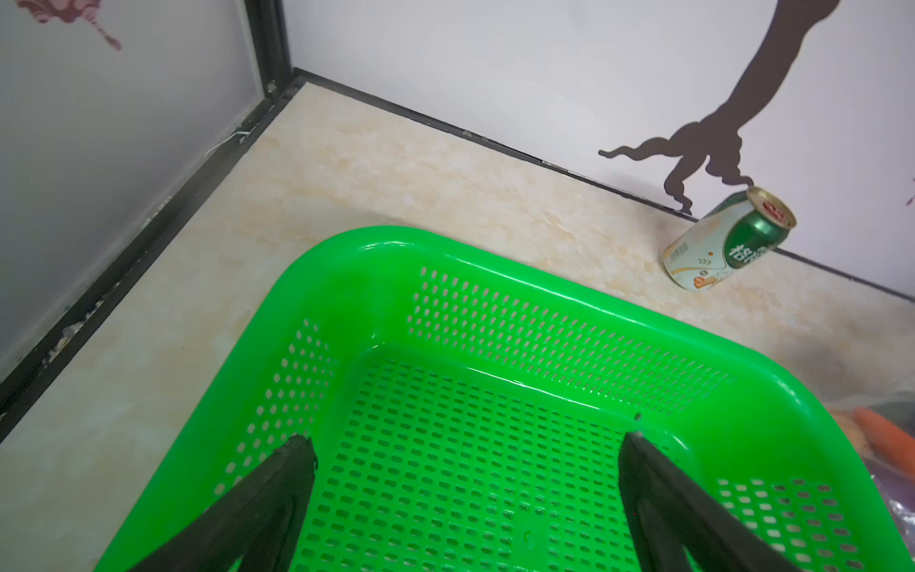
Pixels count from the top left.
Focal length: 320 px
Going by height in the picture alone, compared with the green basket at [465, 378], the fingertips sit lower.
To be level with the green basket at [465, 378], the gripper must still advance 13.4 cm.
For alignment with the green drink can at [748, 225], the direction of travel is right.
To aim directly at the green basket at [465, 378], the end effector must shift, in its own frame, down.
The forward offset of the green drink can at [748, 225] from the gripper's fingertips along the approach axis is 24.2 cm.
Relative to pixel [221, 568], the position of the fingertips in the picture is higher.
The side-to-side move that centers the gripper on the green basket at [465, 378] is 0.5 cm right.
